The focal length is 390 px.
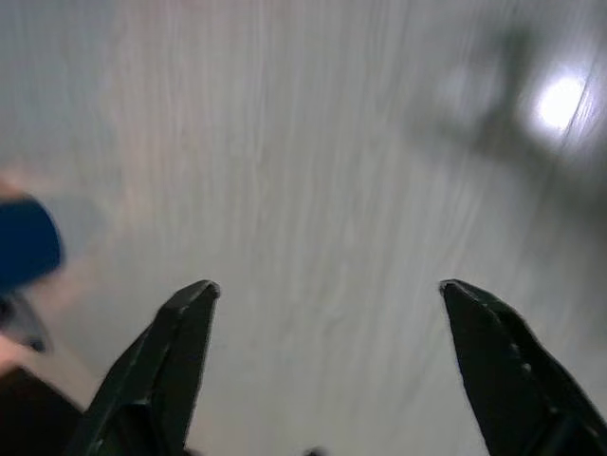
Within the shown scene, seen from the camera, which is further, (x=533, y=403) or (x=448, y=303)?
(x=448, y=303)

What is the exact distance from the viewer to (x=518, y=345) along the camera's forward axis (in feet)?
0.252

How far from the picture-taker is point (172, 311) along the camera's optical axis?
8.4 centimetres

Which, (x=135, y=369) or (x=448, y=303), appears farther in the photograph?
(x=448, y=303)

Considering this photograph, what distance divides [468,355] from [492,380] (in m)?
0.013

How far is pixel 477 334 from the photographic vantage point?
0.092 m

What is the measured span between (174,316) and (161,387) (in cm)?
1.6

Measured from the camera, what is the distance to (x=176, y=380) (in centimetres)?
7.7

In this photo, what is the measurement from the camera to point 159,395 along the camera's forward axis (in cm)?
6.9

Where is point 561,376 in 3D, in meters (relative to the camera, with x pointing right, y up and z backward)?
(0.047, -0.027, -0.071)

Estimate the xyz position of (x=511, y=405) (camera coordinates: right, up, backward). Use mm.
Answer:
(41, -35, -77)

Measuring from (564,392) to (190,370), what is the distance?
74 mm

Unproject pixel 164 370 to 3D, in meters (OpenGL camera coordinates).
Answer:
(-0.026, -0.026, -0.072)

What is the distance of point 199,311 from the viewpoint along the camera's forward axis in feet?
0.314

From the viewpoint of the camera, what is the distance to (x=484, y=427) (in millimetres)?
88

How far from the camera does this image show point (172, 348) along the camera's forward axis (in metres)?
0.076

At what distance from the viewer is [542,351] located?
7.6 centimetres

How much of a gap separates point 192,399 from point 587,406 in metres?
0.077
